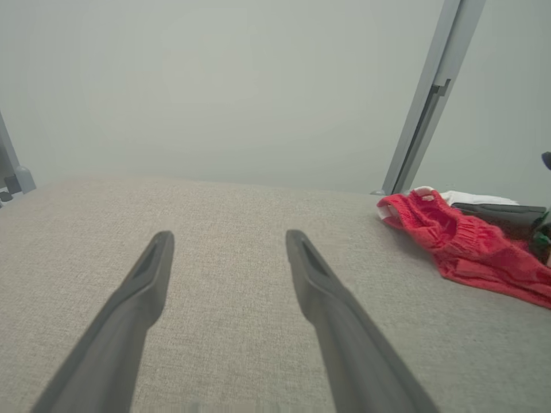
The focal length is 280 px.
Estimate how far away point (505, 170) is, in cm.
63.9
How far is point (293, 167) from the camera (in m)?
0.702
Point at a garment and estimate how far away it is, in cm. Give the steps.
Location: (485, 261)
Edge pixels: (475, 286), (503, 235)
Size in pixels = sqrt((503 - 475)^2 + (286 - 235)^2) = 58 px
Actual size ≈ 5.0 cm
Depth = focal length * actual size / size in pixels = 280 * 5.0 / 58 = 24.1 cm
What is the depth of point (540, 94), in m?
0.555
